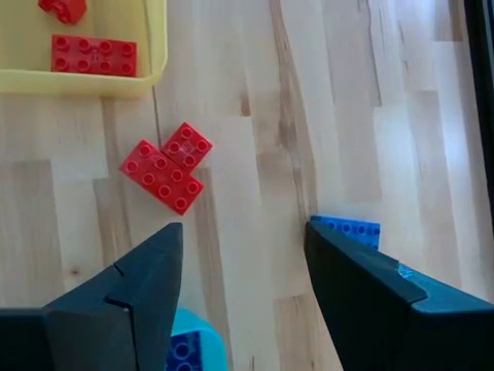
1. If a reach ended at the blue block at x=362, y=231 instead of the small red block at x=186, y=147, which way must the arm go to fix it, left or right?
left
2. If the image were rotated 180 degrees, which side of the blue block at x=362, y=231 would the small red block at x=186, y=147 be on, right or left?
right
